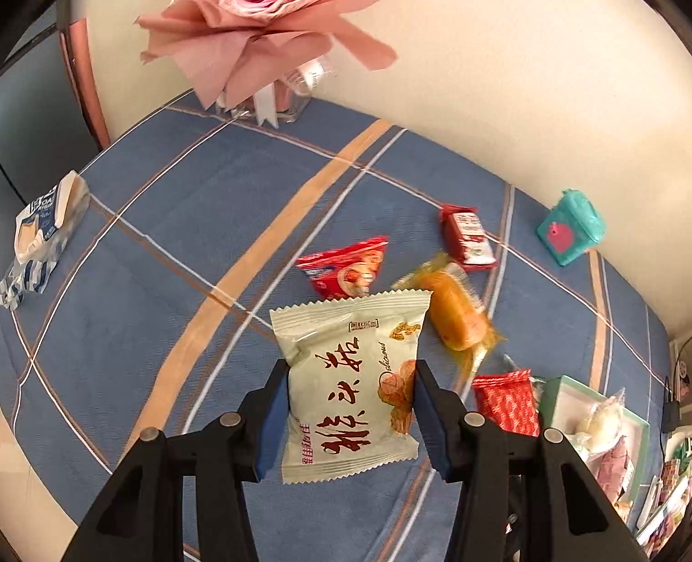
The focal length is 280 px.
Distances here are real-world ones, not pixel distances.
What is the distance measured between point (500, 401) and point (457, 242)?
7.13 inches

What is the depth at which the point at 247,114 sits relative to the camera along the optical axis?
37.4 centimetres

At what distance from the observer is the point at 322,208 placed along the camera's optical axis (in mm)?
296

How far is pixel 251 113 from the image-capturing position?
0.370m

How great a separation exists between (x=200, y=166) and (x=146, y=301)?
0.193 meters

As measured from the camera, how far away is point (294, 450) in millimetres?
103

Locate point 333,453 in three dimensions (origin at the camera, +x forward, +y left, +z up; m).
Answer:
(0.100, 0.005, -0.071)

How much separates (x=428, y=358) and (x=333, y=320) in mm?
159

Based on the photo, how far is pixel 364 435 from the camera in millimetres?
101

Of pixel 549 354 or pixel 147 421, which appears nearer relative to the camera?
pixel 147 421

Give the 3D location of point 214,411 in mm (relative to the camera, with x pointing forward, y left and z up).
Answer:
(188, 106, -103)

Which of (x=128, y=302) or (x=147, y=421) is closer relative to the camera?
(x=147, y=421)

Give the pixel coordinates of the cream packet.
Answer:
[350,388]

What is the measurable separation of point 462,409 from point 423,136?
1.570 ft

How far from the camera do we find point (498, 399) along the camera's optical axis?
139 millimetres

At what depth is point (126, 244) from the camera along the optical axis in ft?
0.797

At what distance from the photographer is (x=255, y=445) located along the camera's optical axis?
0.066 meters
